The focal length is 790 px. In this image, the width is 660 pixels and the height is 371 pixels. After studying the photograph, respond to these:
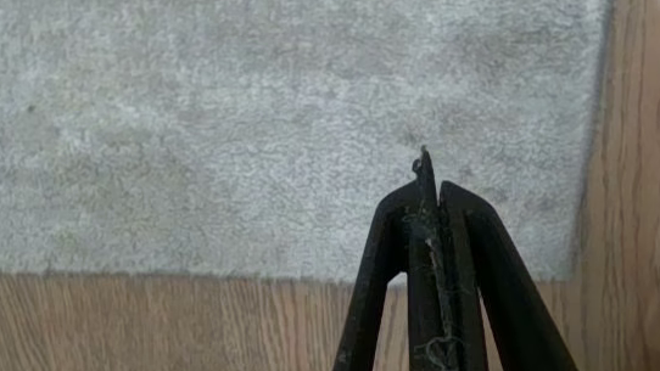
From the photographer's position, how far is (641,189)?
48.0 centimetres

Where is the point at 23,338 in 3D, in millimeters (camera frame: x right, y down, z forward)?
(-214, 108, 550)

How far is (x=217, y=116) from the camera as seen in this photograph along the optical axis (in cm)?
47.6

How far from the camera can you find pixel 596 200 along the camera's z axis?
485mm

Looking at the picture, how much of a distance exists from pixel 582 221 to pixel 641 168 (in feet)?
0.158

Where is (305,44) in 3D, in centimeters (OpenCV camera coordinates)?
(-1.4, -7.9, 45.7)

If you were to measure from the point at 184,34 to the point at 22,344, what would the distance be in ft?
0.836

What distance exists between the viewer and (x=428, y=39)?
1.469 ft

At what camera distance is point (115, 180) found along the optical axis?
0.494 meters

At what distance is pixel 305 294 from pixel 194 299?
0.075 meters

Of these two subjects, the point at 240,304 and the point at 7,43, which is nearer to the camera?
the point at 7,43

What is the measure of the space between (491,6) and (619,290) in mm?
205

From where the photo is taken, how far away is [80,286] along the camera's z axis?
0.531m

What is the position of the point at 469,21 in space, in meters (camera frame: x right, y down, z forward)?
(0.078, -0.091, 0.442)

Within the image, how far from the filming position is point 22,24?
1.539 ft

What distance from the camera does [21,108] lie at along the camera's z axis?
0.486 m

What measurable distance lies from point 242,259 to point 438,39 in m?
0.182

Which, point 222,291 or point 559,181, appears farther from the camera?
point 222,291

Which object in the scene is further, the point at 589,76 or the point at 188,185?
the point at 188,185

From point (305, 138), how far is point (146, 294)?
15.8cm

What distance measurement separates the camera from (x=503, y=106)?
0.454 meters
